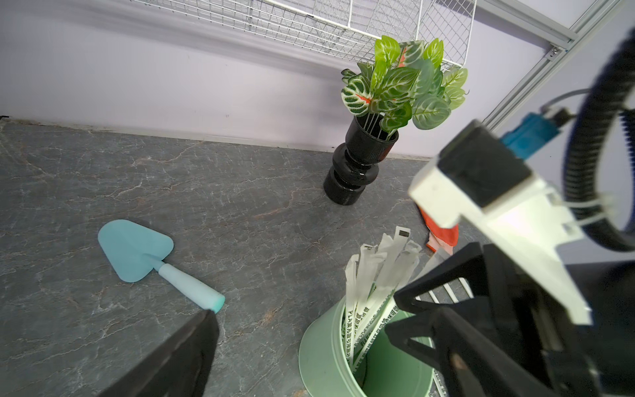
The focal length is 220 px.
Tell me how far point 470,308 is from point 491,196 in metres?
0.063

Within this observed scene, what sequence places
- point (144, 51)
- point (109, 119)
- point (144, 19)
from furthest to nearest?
1. point (109, 119)
2. point (144, 51)
3. point (144, 19)

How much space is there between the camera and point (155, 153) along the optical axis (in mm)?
443

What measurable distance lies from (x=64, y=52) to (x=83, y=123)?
5.04 inches

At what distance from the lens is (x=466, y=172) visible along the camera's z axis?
106mm

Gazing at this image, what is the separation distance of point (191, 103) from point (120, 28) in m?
0.139

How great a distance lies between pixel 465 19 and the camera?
42.8cm

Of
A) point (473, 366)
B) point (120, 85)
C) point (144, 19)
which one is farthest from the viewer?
point (120, 85)

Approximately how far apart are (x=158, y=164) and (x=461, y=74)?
1.871ft

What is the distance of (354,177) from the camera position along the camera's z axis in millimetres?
445

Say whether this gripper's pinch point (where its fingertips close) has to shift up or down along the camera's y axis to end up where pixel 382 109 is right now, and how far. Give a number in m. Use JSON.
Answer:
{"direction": "up", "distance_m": 0.161}

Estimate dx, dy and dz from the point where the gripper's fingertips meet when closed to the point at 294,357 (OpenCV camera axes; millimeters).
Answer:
(-38, 166, 223)

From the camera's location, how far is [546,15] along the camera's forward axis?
1.656ft

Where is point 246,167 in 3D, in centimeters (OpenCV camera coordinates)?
(-16.3, -5.9, 49.5)

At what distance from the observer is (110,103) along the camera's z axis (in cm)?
43.3

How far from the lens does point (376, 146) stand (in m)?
0.387

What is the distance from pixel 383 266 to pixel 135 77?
0.523 meters

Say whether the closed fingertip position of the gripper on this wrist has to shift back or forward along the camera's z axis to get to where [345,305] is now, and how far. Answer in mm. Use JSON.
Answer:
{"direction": "forward", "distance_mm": 132}

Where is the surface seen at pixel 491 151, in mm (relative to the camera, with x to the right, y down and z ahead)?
(77, -19, 101)

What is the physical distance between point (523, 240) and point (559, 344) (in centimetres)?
4.3

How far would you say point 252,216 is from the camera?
16.93 inches

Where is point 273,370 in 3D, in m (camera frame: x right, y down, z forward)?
(-0.065, 0.222, 0.304)

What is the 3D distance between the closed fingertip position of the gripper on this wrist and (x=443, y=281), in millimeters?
109

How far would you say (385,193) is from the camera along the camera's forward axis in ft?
1.947

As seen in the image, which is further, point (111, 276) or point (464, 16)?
point (464, 16)

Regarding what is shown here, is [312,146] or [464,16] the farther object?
[312,146]

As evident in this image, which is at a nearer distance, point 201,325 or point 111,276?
point 201,325
